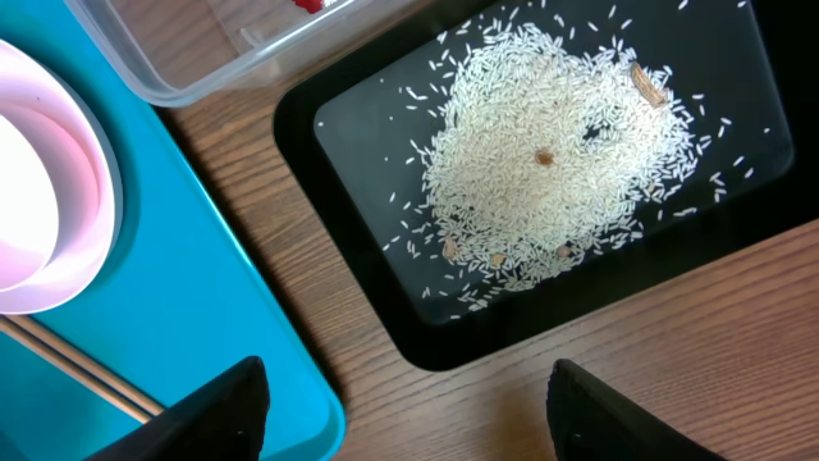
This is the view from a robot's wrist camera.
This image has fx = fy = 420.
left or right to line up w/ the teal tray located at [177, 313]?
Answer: Left.
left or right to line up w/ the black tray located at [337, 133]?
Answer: Left.
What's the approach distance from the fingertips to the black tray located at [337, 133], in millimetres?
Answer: Approximately 190 millimetres.
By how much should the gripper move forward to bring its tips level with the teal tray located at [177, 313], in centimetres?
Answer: Approximately 17.8 centimetres.
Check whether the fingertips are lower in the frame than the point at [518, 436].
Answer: No.
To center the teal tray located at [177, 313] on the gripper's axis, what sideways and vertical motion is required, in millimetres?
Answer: Left 170 millimetres, down 112 millimetres.
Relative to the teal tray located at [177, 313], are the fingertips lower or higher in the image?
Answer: Lower.
